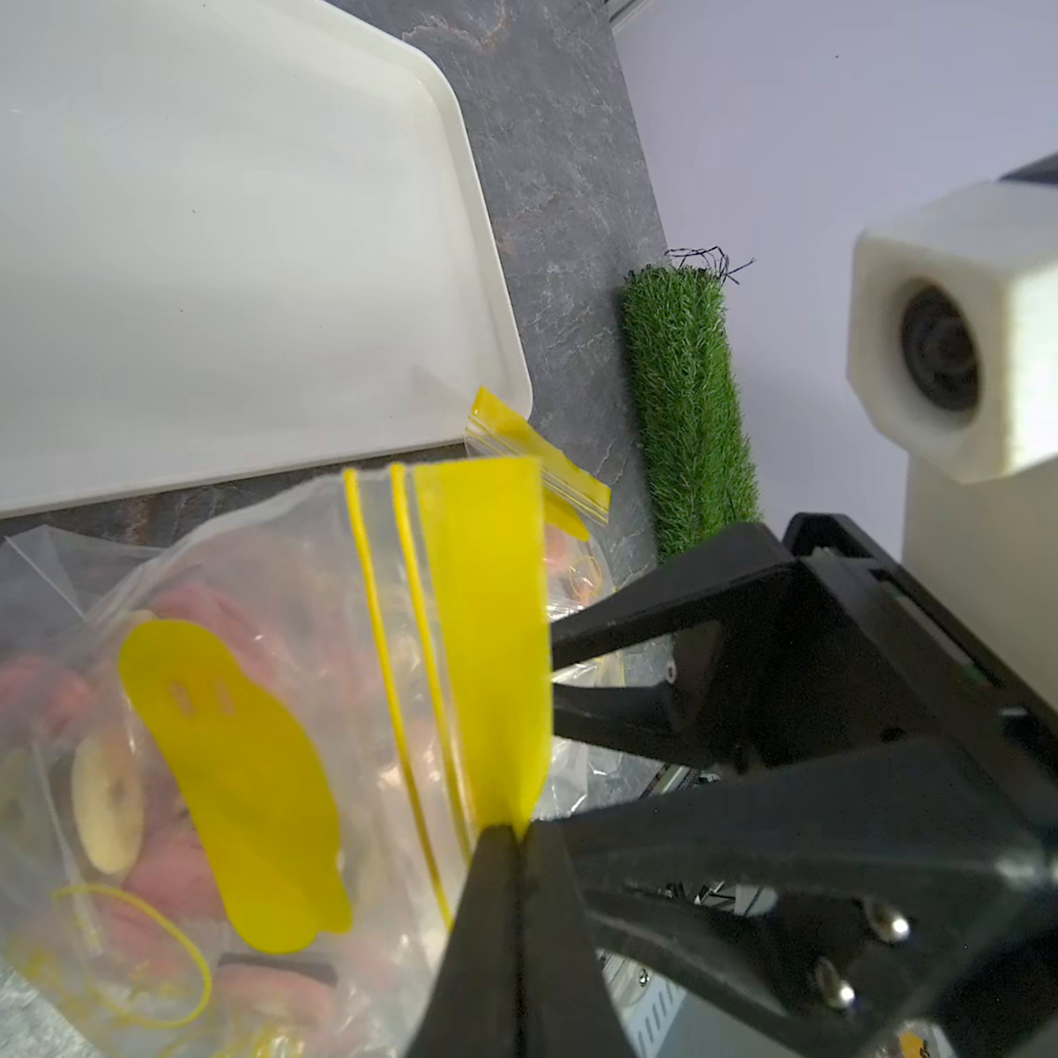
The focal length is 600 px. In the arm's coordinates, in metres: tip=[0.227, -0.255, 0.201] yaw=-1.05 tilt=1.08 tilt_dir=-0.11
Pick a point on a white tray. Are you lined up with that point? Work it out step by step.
White tray: pixel (59, 251)
Going straight down, the gripper lands at: (122, 793)
Gap right in the image ≈ -0.057 m
Gap up in the image ≈ 0.177 m
Image right, in the arm's axes = (cos(yaw), sin(yaw)) = (cos(-1.05), sin(-1.05)) = (0.498, -0.867)
Image up, in the arm's axes = (-sin(yaw), cos(yaw)) = (0.867, 0.498)
Move = gap right · image right + gap up · image up = -0.057 · (0.498, -0.867) + 0.177 · (0.867, 0.498) = (0.125, 0.138) m
Target = tip + move = (0.227, -0.255) + (0.125, 0.138) = (0.352, -0.117) m
Distance to move = √(0.125² + 0.138²) = 0.186 m
Lined up (within 0.02 m)? 0.186 ≥ 0.02, so no
